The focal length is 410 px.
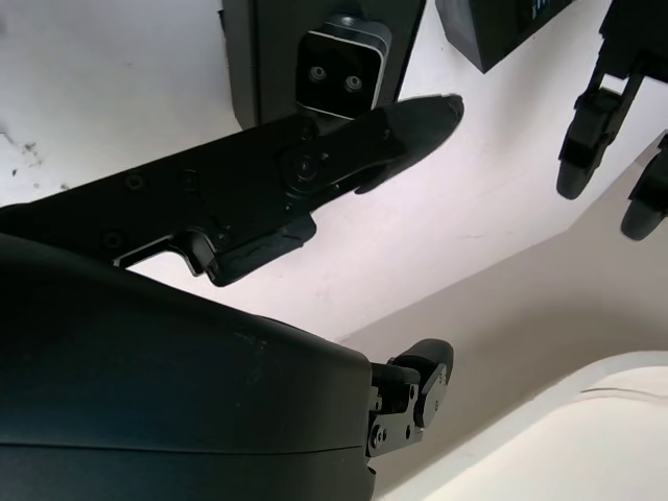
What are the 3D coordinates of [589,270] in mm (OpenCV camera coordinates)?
(641, 51, 1059)

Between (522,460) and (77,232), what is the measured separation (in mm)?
982

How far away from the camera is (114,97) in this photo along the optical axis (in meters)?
0.194

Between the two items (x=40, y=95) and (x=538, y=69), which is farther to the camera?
(x=538, y=69)

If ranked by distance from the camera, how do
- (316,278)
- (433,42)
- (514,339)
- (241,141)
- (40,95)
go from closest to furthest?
(241,141), (40,95), (433,42), (316,278), (514,339)

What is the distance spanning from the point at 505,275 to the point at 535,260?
9.9 cm

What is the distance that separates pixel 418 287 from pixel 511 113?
0.362 m

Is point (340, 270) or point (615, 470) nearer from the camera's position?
point (340, 270)

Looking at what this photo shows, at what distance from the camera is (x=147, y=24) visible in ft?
0.576

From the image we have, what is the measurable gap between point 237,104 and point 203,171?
0.155 metres

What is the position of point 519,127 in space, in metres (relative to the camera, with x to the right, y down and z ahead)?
(0.177, -0.124, 0.409)

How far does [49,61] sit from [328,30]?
0.117 metres

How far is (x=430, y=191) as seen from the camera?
42.8cm

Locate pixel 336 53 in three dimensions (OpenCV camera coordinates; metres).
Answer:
(-0.003, -0.087, 0.180)

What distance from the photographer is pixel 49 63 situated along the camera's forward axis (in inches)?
6.68

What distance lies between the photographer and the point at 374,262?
1.674 feet

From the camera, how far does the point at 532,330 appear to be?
1.022 meters

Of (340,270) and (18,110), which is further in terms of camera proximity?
(340,270)

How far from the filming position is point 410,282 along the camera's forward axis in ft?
2.117

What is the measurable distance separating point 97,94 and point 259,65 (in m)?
0.080

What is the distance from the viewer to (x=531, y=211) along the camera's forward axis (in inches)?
25.53

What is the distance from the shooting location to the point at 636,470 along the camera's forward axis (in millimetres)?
842

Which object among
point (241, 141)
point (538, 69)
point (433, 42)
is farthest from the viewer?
point (538, 69)
